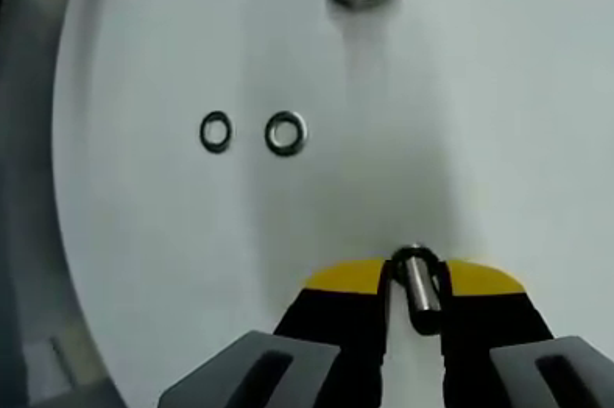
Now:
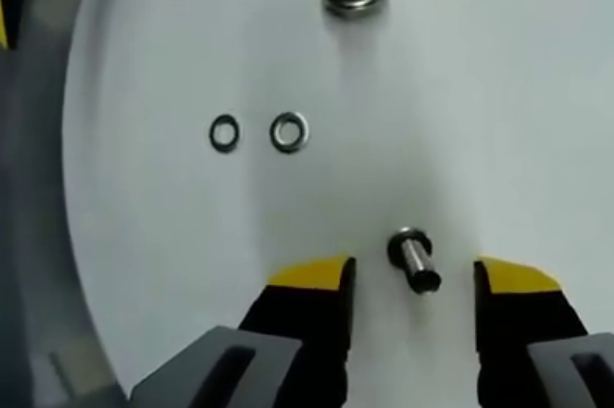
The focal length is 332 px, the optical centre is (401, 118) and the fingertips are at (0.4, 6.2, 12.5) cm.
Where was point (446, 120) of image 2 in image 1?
[460, 123]
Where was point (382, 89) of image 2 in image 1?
[391, 87]
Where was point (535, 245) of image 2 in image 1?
[537, 253]
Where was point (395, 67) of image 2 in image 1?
[405, 62]
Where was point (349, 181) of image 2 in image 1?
[352, 188]
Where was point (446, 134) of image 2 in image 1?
[460, 138]
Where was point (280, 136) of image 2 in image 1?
[276, 137]
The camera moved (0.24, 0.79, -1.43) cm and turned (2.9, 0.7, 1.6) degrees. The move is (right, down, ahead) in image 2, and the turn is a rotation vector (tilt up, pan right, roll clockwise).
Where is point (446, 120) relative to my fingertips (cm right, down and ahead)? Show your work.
In image 1: (460, 123)
Lens distortion: small
Corrected for the turn = (460, 123) rotated by (-2.9, -0.7, -1.6) degrees = (456, 138)
Parallax in y = 138 − 120 = 18 px
Pixels from centre = 138 − 118 = 20 px
Depth = (focal length × move down − pixels from centre × move ahead) ÷ parallax = (332 × 0.79 − 20 × (-1.43)) ÷ 18 = (262.28 − (-28.6)) ÷ 18 = 290.88 ÷ 18 = 16.2 cm
Right of the camera = (x − centre x) × depth ÷ focal length = (446 − 401) × 16.2 ÷ 332 = 2.2 cm
Down from the camera = (y − centre y) × depth ÷ focal length = (120 − 118) × 16.2 ÷ 332 = 0.1 cm
From the fingertips = (right, down, depth) − fingertips = (2.2, 0.1, 16.2) − (0.4, 6.2, 12.5) = (1.8, -6.1, 3.7) cm
If I closed now, would that point be between the fingertips? no
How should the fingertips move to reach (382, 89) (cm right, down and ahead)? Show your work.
In image 1: (391, 87)
Lens distortion: small
Corrected for the turn = (391, 87) rotated by (-2.9, -0.7, -1.6) degrees = (386, 104)
Parallax in y = 104 − 89 = 15 px
Pixels from centre = 104 − 118 = -14 px
Depth = (focal length × move down − pixels from centre × move ahead) ÷ parallax = (332 × 0.79 − (-14) × (-1.43)) ÷ 15 = (262.28 − 20.02) ÷ 15 = 242.26 ÷ 15 = 16.2 cm
Right of the camera = (x − centre x) × depth ÷ focal length = (382 − 401) × 16.2 ÷ 332 = -0.9 cm
Down from the camera = (y − centre y) × depth ÷ focal length = (89 − 118) × 16.2 ÷ 332 = -1.4 cm
From the fingertips = (right, down, depth) − fingertips = (-0.9, -1.4, 16.2) − (0.4, 6.2, 12.5) = (-1.3, -7.6, 3.7) cm
If I closed now, would that point be between the fingertips? no
